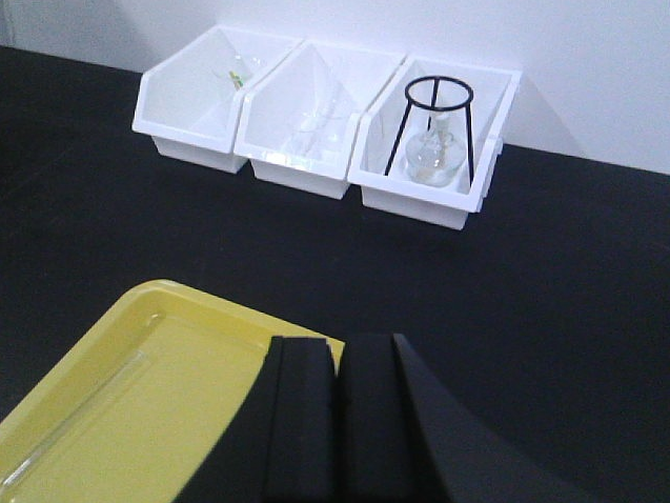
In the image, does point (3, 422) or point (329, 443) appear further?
point (3, 422)

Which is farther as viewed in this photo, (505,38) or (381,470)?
(505,38)

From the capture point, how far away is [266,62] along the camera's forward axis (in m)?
0.82

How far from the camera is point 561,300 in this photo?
55.6 centimetres

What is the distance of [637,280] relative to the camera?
0.57 m

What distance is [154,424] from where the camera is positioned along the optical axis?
1.529ft

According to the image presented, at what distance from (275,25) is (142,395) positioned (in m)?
0.57

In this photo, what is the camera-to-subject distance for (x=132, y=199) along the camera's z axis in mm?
693

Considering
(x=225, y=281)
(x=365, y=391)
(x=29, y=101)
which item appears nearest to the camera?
(x=365, y=391)

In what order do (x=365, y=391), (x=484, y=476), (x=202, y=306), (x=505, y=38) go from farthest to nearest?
1. (x=505, y=38)
2. (x=202, y=306)
3. (x=365, y=391)
4. (x=484, y=476)

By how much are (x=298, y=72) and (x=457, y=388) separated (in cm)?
49.6

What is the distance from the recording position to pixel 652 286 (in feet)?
1.86

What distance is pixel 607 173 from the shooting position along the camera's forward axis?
0.71 metres

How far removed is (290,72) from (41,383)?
0.50 m

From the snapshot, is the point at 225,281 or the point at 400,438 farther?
the point at 225,281

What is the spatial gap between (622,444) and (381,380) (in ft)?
1.44

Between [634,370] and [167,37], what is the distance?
83.2cm

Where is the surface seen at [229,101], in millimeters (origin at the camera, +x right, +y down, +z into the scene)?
(-170, -244, 838)

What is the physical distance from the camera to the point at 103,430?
46.3 centimetres

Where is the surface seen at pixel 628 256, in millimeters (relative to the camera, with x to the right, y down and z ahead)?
(335, 5, 600)

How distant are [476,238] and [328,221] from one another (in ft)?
0.60

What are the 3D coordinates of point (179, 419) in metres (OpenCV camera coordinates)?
(-0.138, 0.149, 0.470)

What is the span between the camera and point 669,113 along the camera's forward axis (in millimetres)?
655
